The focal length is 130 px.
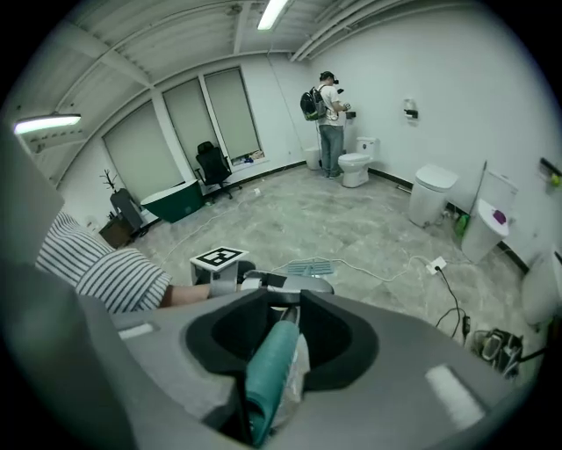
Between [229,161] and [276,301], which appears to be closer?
[276,301]

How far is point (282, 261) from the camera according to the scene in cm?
108.2

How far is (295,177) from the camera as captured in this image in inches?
100.81

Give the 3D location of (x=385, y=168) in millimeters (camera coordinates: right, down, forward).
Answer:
(1737, -934, 1811)

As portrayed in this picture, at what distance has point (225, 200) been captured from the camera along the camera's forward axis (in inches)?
94.09

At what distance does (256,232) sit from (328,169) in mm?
1682

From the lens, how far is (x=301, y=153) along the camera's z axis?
303.8 centimetres

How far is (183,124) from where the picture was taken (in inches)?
79.02

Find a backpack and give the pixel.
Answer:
[310,105]

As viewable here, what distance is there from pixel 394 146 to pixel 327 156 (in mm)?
1083

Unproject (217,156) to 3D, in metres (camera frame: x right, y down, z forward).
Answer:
(-1.310, -1.370, 2.361)

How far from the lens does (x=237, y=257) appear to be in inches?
6.84

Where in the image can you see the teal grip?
(272,370)

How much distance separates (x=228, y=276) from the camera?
140 millimetres

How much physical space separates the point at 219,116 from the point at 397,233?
11.667 ft

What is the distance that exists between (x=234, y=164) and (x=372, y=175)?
2841 millimetres

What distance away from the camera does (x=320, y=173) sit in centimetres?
246.8

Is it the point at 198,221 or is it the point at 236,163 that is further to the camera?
the point at 236,163

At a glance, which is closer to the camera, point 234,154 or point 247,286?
point 247,286
